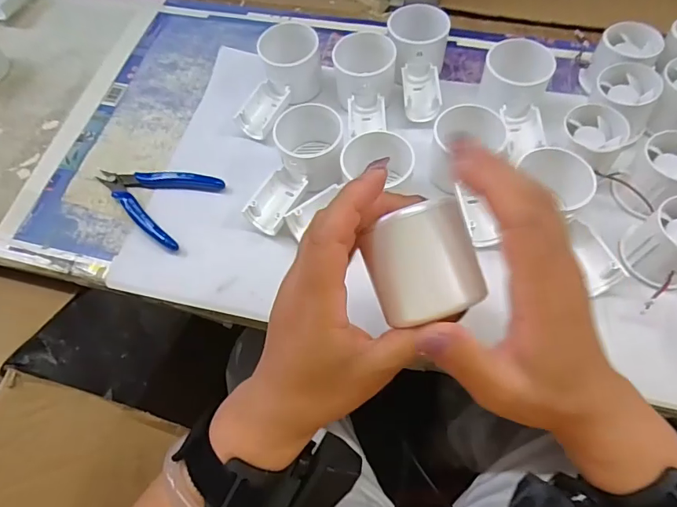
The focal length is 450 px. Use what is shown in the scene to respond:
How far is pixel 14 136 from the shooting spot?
474 mm

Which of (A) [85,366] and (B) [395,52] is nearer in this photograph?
(B) [395,52]

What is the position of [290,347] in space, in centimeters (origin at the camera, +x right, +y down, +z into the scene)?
(-2.4, 4.7, 22.3)

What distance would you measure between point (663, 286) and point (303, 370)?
0.29 m

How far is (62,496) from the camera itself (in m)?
0.33

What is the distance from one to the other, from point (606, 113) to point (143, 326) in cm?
77.2

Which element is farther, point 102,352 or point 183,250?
point 102,352

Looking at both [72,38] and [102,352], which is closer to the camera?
[72,38]

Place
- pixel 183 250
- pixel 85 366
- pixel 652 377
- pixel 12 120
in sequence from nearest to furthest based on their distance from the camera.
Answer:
pixel 652 377 → pixel 183 250 → pixel 12 120 → pixel 85 366

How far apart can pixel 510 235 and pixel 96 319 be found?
76.1 centimetres

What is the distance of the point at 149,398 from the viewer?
0.72 metres

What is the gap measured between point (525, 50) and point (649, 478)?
346 millimetres

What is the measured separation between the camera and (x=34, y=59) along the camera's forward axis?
0.52m

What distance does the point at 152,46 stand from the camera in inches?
20.54

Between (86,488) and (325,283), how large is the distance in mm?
282

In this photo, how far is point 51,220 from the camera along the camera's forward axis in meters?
0.42

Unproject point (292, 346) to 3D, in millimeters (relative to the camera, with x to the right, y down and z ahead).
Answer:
(-23, 46, 222)

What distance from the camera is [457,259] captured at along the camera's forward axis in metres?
0.23

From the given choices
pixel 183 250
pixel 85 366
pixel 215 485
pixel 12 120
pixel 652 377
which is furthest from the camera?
pixel 85 366

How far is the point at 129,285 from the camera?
37.5 cm

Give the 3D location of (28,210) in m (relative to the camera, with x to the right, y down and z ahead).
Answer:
(-0.295, -0.041, 0.428)

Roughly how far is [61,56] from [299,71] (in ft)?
0.96

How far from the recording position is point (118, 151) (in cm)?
45.2
